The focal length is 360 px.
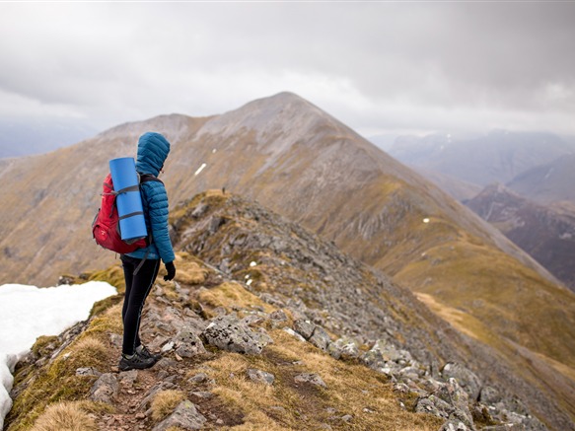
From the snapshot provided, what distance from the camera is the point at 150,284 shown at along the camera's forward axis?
9.50m

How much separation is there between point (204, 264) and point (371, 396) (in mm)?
19473

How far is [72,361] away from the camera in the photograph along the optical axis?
9.44 m

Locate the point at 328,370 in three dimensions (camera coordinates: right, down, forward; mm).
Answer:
(1447, 5492, 12983)

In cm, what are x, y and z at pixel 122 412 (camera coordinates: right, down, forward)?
(-368, 441, 790)

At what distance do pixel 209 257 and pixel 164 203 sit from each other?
36.4 metres

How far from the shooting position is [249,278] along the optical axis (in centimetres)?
3486

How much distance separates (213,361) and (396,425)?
530 cm

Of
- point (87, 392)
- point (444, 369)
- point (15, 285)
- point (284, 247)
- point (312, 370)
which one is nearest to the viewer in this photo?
point (87, 392)

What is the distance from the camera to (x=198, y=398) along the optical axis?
27.7ft

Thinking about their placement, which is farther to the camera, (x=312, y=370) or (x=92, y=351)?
(x=312, y=370)

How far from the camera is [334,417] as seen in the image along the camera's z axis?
9.56m

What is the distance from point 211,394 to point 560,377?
101 meters

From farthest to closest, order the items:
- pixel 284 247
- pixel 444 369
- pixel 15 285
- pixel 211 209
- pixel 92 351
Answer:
pixel 211 209, pixel 284 247, pixel 444 369, pixel 15 285, pixel 92 351

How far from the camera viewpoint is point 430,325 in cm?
6008

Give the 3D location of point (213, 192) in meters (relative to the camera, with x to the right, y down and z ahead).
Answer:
(-12.73, -3.81, 61.74)

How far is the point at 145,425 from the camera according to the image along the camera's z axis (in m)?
7.50

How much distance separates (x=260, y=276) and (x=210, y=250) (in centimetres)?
1324

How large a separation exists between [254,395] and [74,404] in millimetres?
4106

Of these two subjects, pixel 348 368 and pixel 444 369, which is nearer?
pixel 348 368

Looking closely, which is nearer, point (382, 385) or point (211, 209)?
point (382, 385)

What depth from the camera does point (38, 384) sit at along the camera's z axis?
29.9 ft

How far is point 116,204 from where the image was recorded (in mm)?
8505
